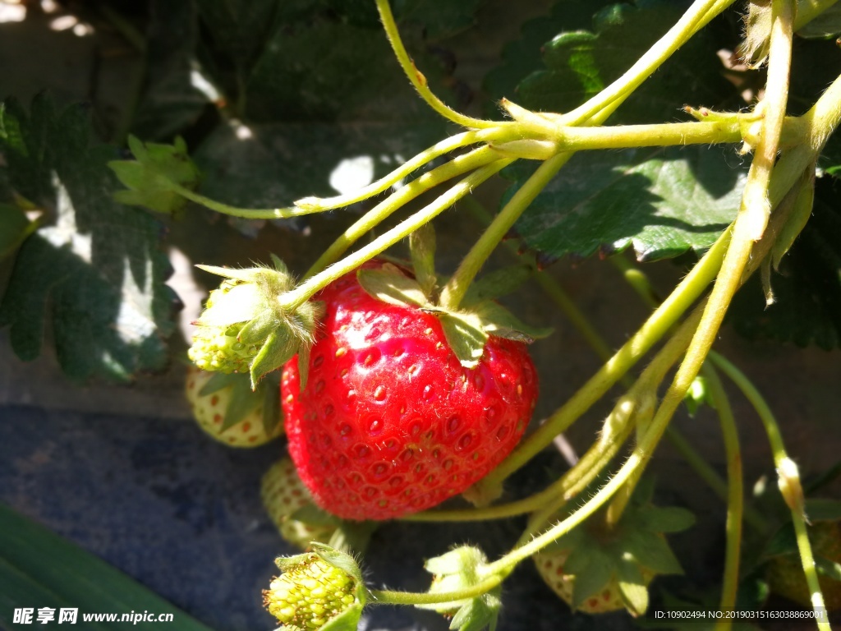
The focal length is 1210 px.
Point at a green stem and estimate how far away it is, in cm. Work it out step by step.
Location: (616, 361)
Edge pixels: (489, 488), (729, 233)
Span in pixels = sqrt((729 - 489)^2 + (488 - 233)^2) = 350 px
Real span: about 5.0 cm
Distance = focal length * real span / span in pixels = 1210 * 5.0 / 350 = 17.3 cm
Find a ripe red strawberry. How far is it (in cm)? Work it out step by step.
Location: (399, 407)
Edge pixels: (283, 407), (533, 407)
Span in pixels = 533 - 283 = 250 px
Real span: about 3.5 cm
Distance = focal length * real span / span in pixels = 1210 * 3.5 / 250 = 16.9 cm
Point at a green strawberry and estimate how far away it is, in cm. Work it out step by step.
Location: (613, 559)
Edge pixels: (551, 587), (692, 522)
Span in pixels = sqrt((692 - 551)^2 + (587 - 522)^2) = 155 px
Real span: about 2.4 cm
Distance = focal length * real span / span in pixels = 1210 * 2.4 / 155 = 18.7 cm
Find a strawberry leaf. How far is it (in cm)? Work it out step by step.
Location: (631, 204)
Edge pixels: (503, 202), (740, 190)
Span in pixels = sqrt((740 - 503)^2 + (202 - 190)^2) = 237 px
Real span: about 3.5 cm
Distance = focal length * real span / span in pixels = 1210 * 3.5 / 237 = 17.9 cm
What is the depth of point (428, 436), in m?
0.170
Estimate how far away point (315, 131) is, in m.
0.203
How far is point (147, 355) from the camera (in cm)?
19.2
